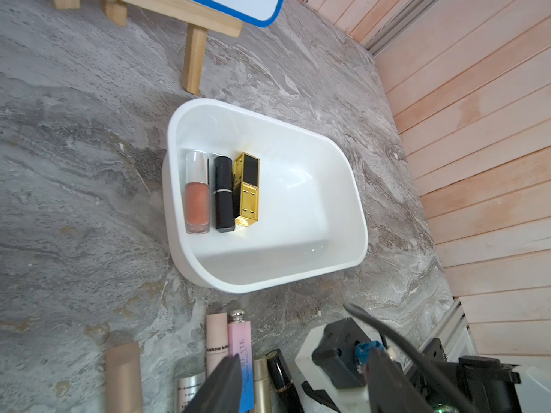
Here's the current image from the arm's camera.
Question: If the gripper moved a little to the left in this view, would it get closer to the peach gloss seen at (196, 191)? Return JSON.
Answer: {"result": "yes"}

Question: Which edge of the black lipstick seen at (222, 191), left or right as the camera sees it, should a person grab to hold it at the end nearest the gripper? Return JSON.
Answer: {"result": "right"}

